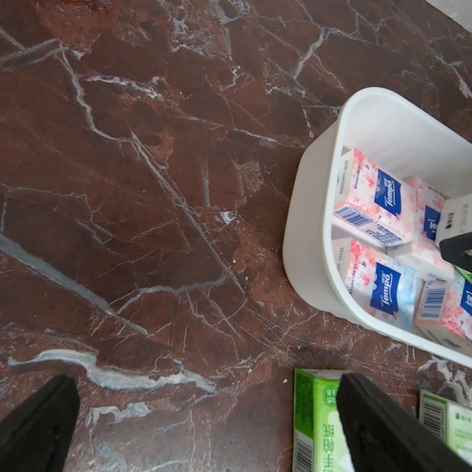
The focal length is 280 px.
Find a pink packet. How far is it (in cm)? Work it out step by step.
Position in the image: (419, 253)
Edge pixels: (418, 274), (440, 192)
Apparent size = √((440 - 418)² + (274 - 192)²) = 85 px
Physical size ≈ 7.5 cm
Depth = focal length · physical size / apparent size = 280 · 7.5 / 85 = 24.7 cm
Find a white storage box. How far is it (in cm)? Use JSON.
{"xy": [381, 126], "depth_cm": 23.0}
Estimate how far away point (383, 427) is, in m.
0.07
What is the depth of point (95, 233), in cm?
18.1
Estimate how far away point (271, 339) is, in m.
0.21
